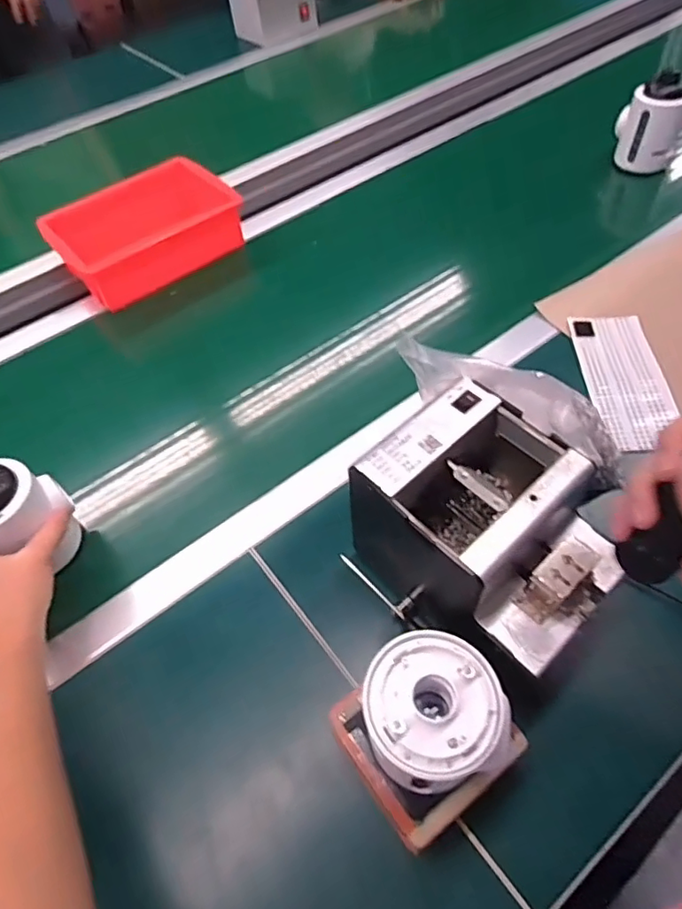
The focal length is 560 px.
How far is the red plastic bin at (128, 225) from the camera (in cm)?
81.8
